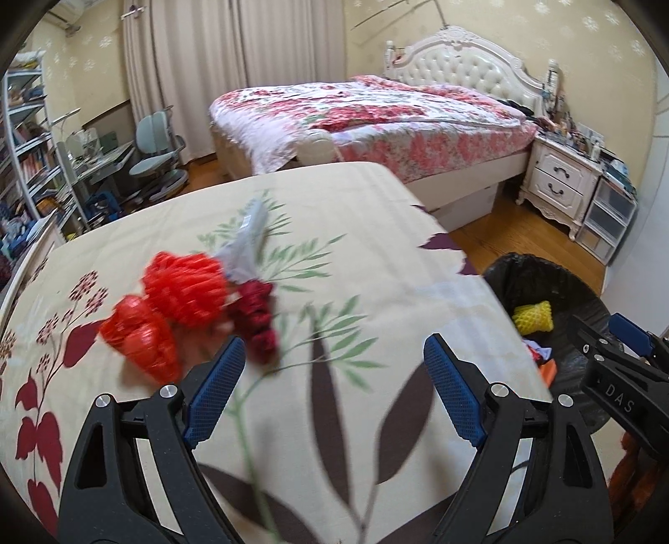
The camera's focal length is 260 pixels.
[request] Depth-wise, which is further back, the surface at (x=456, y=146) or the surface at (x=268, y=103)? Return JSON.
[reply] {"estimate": "surface at (x=268, y=103)"}
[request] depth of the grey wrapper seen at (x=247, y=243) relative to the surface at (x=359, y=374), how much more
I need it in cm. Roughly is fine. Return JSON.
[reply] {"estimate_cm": 6}
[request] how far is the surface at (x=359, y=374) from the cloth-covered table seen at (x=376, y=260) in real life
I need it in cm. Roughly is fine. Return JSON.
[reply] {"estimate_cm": 10}
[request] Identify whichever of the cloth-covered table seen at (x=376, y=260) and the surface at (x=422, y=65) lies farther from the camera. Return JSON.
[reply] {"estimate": "surface at (x=422, y=65)"}
